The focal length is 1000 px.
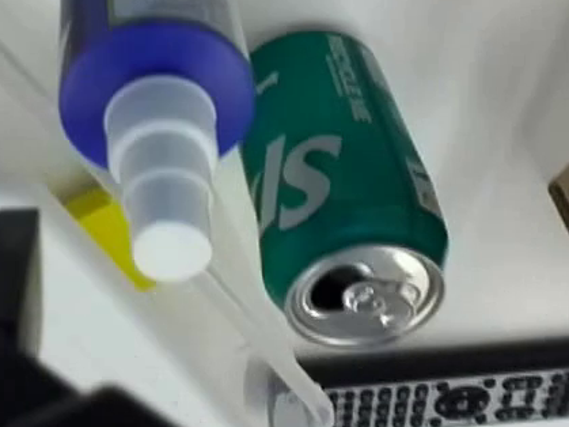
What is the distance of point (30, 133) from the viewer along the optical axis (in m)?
0.42

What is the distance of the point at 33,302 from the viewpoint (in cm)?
13.4

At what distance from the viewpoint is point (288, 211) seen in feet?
1.13

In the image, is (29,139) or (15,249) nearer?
(15,249)

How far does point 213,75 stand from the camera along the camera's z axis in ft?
0.79

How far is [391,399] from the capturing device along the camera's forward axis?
573mm

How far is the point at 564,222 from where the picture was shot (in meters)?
0.50

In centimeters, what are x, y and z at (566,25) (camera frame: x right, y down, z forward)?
(11.4, -7.8, 43.0)

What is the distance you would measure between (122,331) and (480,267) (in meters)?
0.26

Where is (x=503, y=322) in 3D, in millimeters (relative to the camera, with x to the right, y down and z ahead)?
(114, 57, 567)

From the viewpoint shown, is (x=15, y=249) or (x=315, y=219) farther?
(x=315, y=219)

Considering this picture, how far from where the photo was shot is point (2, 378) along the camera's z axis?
0.11 meters

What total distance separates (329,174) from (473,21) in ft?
0.39

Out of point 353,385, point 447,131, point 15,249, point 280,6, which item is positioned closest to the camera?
point 15,249

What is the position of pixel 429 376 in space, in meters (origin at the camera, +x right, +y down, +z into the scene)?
(0.076, 0.087, 0.567)

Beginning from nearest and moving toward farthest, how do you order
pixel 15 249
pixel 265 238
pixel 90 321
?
pixel 15 249 → pixel 90 321 → pixel 265 238

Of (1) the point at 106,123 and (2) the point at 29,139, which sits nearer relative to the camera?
(1) the point at 106,123

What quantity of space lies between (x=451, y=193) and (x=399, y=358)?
12.0 cm

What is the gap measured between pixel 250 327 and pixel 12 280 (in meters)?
0.26

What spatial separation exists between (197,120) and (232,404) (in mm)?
175

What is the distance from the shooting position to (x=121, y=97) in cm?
23.3

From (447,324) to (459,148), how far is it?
0.13m

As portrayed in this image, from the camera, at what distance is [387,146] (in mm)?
353
